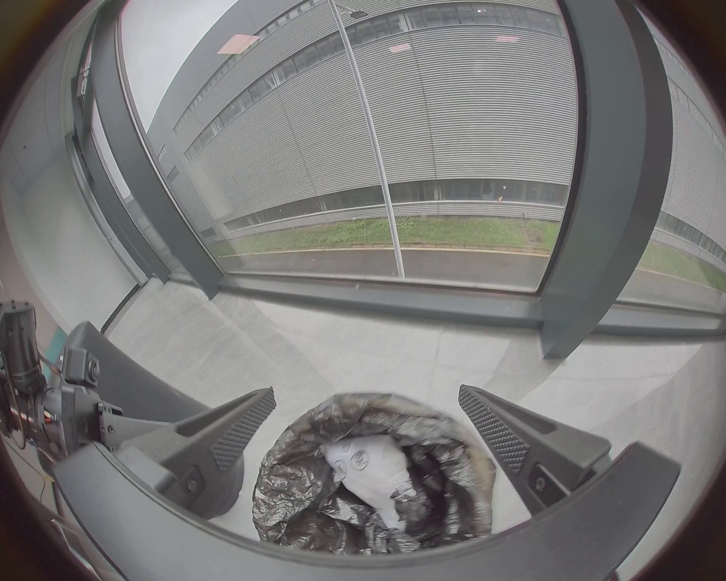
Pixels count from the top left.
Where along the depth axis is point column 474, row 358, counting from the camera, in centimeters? Approximately 41.4 centimeters.
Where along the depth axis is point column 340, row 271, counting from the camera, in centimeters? Approximately 62.5 centimeters.
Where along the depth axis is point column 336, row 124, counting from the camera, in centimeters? Approximately 31.3 centimeters.
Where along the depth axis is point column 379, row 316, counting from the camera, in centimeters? Approximately 57.1 centimeters.
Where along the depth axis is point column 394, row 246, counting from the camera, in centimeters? Approximately 48.7 centimeters.
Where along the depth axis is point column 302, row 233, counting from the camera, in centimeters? Approximately 56.1 centimeters.
